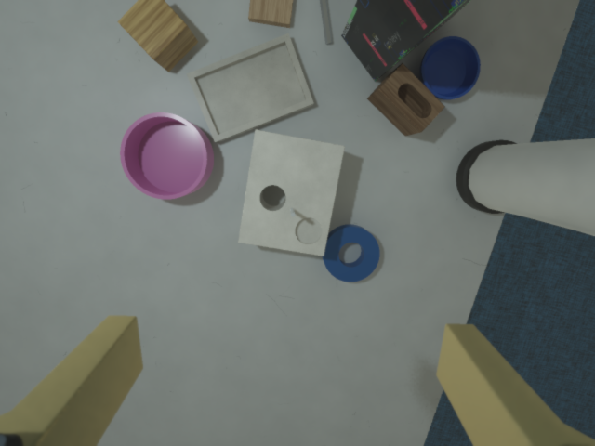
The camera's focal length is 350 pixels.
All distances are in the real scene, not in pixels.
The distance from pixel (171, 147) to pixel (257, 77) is 13 cm.
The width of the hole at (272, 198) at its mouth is 3 cm.
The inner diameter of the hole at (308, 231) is 3 cm.
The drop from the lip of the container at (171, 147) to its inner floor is 4 cm.
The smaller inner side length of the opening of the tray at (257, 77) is 7 cm.
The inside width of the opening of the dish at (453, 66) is 6 cm.
